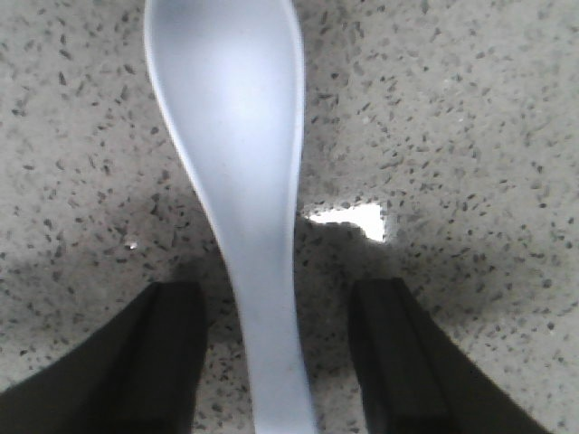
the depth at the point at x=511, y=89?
13.2 centimetres.
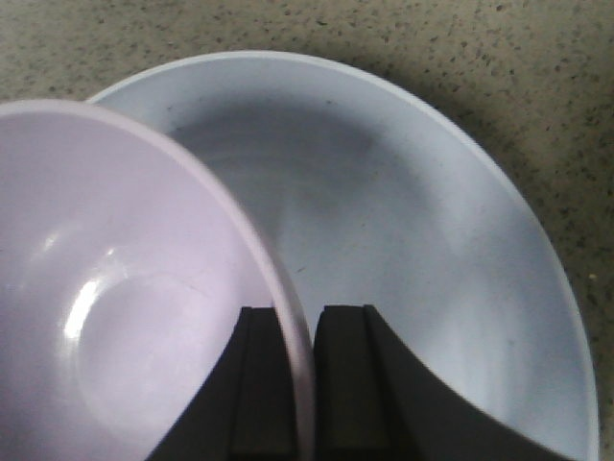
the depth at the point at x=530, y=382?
14.1 centimetres.
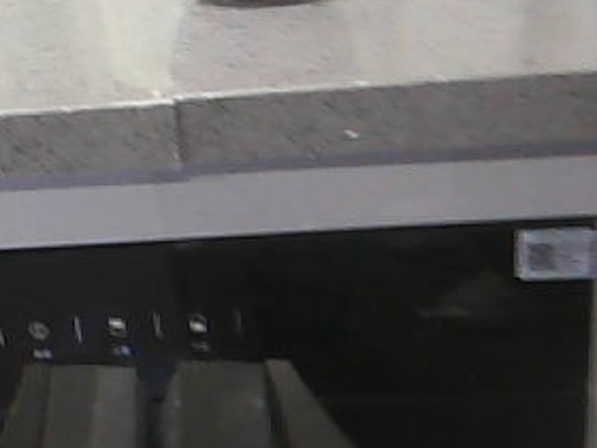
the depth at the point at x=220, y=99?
54.3 centimetres.
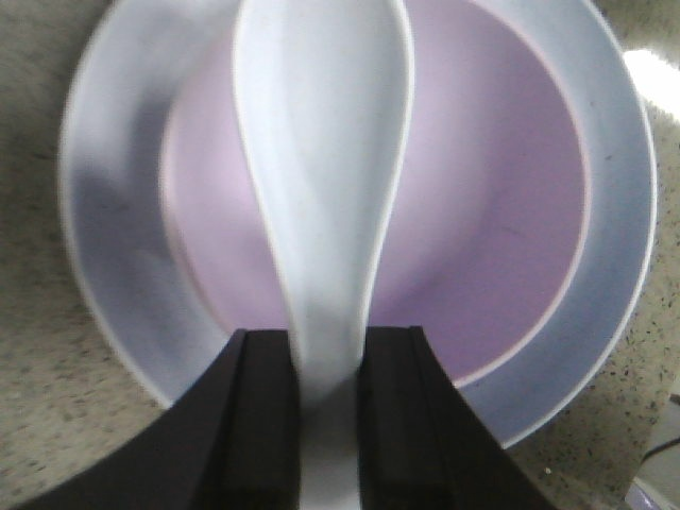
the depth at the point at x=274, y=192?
10.9 centimetres.
